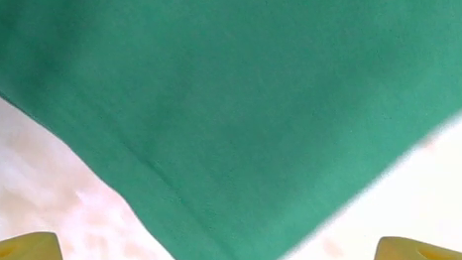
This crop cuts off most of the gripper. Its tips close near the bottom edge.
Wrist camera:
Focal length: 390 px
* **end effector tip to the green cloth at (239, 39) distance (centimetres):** 9
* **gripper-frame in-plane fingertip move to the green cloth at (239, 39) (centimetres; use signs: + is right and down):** (1, -3)
